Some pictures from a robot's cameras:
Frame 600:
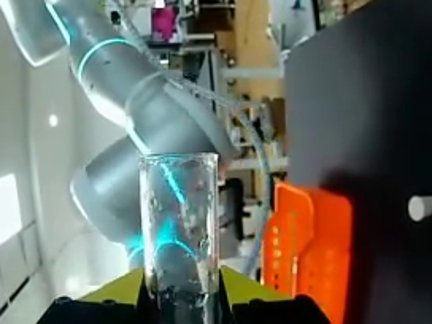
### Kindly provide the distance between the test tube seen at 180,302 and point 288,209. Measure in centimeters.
46

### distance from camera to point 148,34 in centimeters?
501

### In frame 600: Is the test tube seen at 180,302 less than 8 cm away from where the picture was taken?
no

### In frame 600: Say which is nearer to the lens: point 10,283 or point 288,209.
point 288,209

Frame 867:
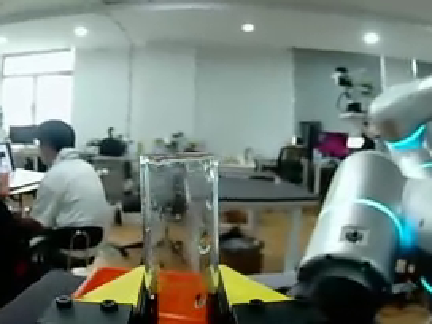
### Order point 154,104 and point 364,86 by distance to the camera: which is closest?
point 364,86

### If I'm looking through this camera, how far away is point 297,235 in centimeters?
189

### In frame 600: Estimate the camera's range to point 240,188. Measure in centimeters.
260

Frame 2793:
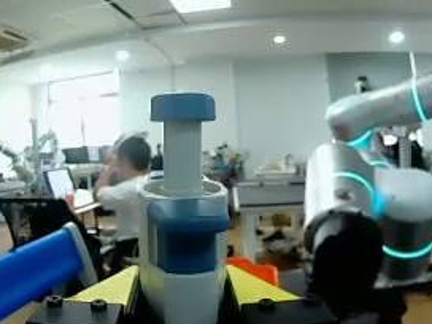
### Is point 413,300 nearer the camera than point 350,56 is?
yes

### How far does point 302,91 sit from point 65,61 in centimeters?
381

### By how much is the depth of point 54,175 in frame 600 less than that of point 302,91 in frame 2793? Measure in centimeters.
124

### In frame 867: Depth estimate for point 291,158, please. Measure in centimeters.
480

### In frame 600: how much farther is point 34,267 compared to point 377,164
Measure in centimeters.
295

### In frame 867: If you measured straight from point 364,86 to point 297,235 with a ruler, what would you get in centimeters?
119

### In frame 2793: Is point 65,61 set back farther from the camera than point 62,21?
yes

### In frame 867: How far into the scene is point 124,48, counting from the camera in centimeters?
495

